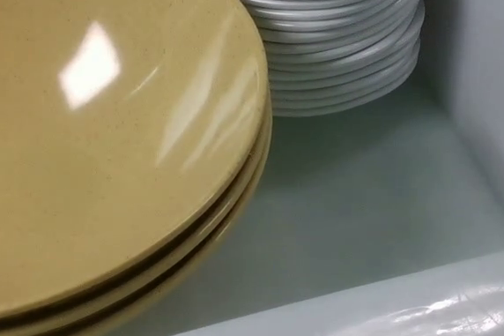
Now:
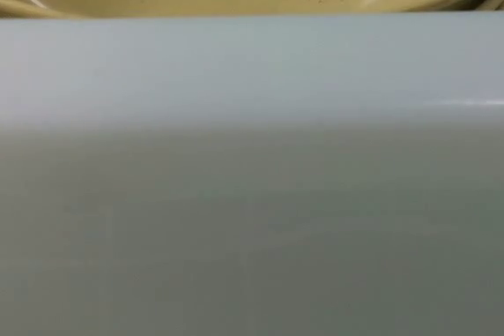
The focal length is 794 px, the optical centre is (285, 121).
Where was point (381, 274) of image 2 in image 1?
out of view
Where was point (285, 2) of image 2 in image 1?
[75, 140]
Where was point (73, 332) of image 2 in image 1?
out of view
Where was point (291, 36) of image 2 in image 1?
out of view
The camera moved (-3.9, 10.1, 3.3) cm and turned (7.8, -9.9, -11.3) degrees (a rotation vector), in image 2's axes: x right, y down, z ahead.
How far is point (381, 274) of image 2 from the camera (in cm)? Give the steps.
Same point in image 1: out of view, so can't triangulate
Depth ≈ 18.7 cm
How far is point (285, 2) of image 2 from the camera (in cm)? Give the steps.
Same point in image 1: (75, 140)
Lens distortion: small
Corrected for the turn = (75, 140) rotated by (-7.8, 9.9, 11.3) degrees = (205, 219)
Disparity in y = 219 - 2 = 217 px
Pixels from centre = 219 - 121 = 98 px
Depth = (focal length * move down - pixels from centre * move ahead) / disparity = (794 * 10.1 - 98 * 3.3) / 217 = (8019.4 - 323.4) / 217 = 7696 / 217 = 35.5 cm
